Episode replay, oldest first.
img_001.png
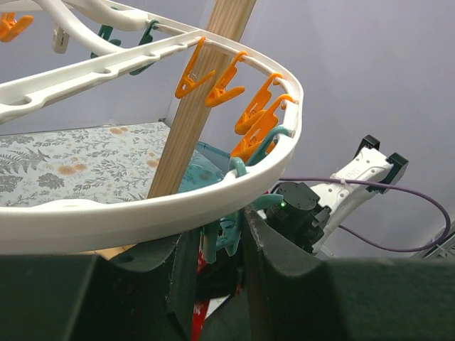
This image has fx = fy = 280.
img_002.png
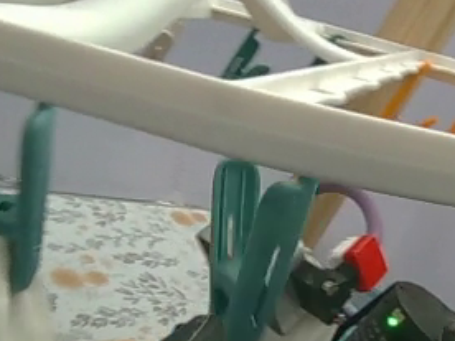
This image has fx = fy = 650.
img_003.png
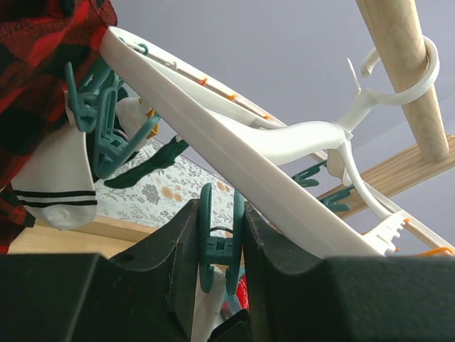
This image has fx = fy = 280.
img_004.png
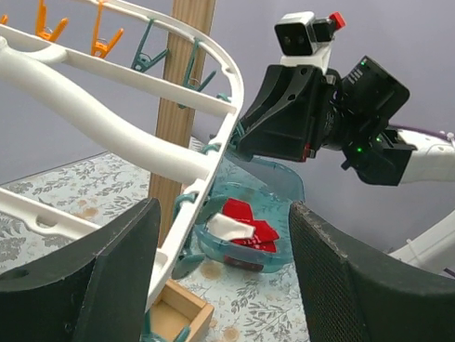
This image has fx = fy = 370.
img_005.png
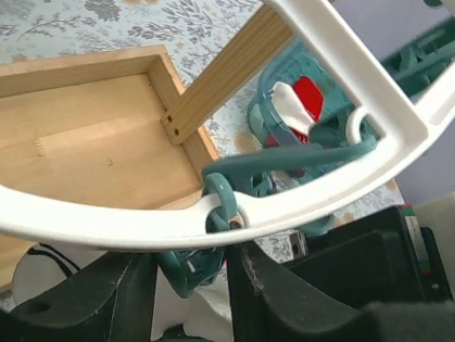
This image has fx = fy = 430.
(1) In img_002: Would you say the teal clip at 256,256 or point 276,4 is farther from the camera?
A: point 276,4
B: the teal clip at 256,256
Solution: A: point 276,4
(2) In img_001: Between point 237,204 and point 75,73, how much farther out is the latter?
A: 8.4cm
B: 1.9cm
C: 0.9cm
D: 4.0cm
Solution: D: 4.0cm
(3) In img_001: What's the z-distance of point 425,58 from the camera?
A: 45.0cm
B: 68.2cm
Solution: B: 68.2cm
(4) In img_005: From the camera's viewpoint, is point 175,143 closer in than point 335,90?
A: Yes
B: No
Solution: A: Yes
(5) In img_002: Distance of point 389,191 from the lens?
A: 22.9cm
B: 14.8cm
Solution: B: 14.8cm
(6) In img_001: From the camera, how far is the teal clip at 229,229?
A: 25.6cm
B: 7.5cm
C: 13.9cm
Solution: C: 13.9cm
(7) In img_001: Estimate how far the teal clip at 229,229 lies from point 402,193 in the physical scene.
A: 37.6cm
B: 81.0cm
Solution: B: 81.0cm
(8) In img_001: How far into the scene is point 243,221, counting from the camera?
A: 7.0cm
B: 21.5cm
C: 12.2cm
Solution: C: 12.2cm
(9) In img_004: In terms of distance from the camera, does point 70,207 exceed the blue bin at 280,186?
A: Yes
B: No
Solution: B: No
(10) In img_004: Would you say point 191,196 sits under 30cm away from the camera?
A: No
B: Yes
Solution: B: Yes
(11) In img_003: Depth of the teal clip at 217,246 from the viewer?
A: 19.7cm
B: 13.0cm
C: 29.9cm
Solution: B: 13.0cm
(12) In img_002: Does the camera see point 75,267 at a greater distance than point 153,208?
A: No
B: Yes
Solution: A: No
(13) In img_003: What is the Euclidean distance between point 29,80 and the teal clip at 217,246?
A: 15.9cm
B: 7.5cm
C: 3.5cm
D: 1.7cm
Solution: A: 15.9cm
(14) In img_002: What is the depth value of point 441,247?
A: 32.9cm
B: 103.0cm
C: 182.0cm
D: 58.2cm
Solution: B: 103.0cm
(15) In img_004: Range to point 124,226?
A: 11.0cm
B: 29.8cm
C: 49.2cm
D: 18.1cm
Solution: A: 11.0cm
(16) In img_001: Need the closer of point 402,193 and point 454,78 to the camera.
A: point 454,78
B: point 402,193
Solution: A: point 454,78
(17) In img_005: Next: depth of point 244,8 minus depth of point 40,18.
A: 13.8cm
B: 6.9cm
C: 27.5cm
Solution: C: 27.5cm
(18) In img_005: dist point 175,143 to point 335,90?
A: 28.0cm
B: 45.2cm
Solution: B: 45.2cm
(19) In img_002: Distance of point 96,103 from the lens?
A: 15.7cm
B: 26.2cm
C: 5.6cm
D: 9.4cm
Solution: A: 15.7cm
